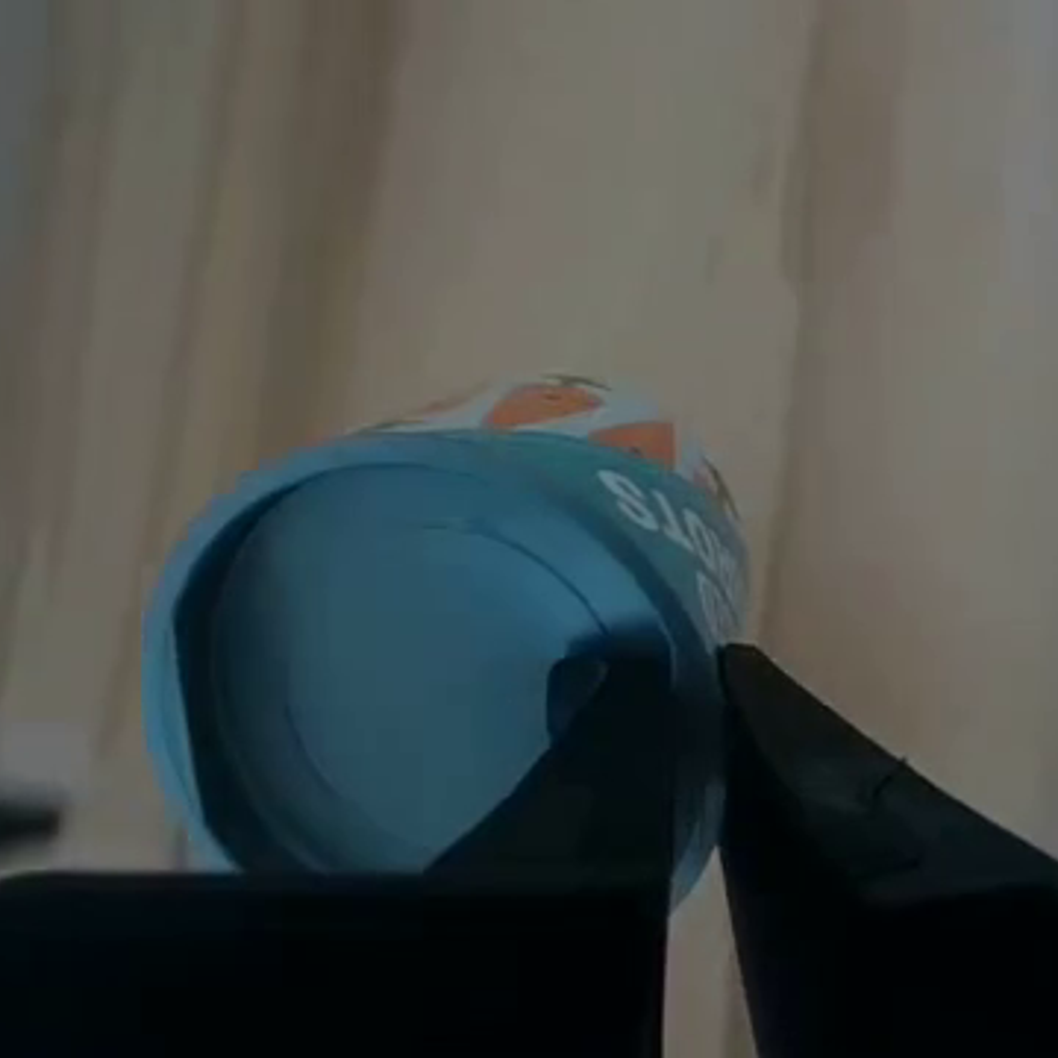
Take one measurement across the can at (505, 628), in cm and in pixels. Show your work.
Physical size: about 6.5 cm
Edges: (149, 606), (724, 643)
Apparent size = sqrt((724 - 149)^2 + (643 - 606)^2) = 576 px
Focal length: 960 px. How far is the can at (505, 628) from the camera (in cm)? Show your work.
Depth = focal length * physical size / apparent size = 960 * 6.5 / 576 = 10.8 cm
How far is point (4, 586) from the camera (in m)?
0.27
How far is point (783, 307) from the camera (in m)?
0.23
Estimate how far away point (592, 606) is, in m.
0.10
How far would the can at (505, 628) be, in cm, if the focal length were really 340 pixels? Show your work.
Depth = focal length * physical size / apparent size = 340 * 6.5 / 576 = 3.8 cm
